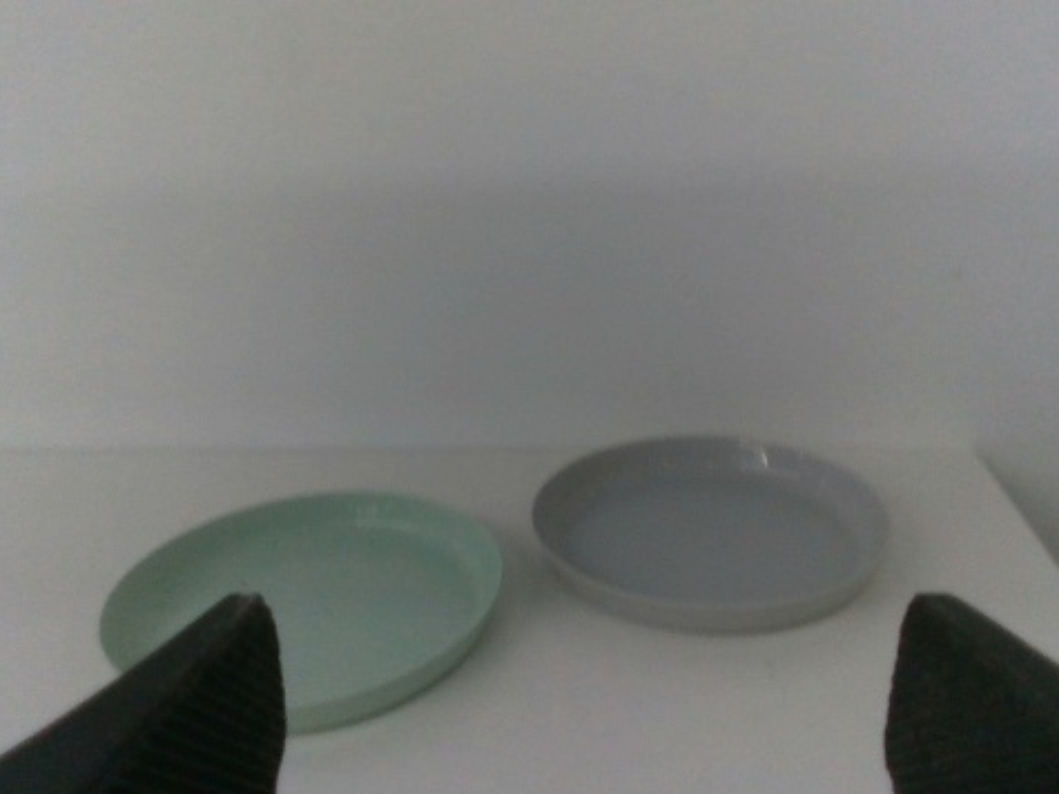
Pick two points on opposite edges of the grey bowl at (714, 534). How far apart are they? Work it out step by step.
Actual size ≈ 18.1 cm
Edges: (538, 534), (886, 534)
Apparent size = 886 − 538 = 348 px
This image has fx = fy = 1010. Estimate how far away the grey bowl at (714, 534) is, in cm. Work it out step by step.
Depth = focal length × actual size / apparent size = 1010 × 18.1 / 348 = 52.5 cm
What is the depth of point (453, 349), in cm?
64.2
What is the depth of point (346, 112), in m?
0.590
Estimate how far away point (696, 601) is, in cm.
49.3
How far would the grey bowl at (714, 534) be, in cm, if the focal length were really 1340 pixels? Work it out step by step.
Depth = focal length × actual size / apparent size = 1340 × 18.1 / 348 = 69.7 cm
